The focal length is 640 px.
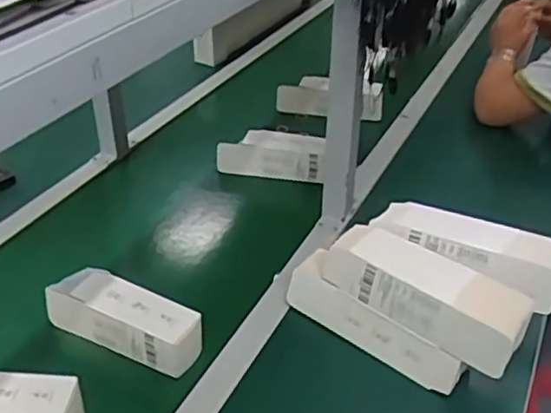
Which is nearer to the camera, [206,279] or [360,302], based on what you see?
[360,302]

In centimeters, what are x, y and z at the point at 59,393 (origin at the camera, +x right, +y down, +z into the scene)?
(-22.9, 19.8, 67.4)

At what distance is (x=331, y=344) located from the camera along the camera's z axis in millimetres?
833

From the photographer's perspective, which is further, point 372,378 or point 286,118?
point 286,118

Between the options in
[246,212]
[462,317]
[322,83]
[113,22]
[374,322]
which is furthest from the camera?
[322,83]

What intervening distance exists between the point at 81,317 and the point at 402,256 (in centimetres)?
40.2

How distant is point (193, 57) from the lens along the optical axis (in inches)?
63.47

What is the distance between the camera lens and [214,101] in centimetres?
138.1

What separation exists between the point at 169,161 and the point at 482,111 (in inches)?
25.35

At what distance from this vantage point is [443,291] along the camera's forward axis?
0.727 meters

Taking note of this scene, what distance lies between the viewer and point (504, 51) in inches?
57.71

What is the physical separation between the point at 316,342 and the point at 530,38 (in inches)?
40.81

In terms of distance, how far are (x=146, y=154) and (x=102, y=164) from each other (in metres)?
0.083

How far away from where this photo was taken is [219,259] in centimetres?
121.9

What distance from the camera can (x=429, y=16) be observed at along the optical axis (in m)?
0.829

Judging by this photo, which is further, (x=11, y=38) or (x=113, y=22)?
(x=113, y=22)

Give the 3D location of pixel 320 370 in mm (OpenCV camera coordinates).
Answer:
(58, 210, 835)

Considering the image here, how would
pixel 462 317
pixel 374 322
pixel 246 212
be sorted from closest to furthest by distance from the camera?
pixel 462 317 → pixel 374 322 → pixel 246 212

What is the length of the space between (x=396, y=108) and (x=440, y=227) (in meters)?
0.511

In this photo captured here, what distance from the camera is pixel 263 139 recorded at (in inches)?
45.24

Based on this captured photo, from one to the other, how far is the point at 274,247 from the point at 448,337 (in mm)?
509

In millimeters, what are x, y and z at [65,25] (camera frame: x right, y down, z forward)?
(-143, -124, 427)

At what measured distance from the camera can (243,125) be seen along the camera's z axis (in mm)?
1389
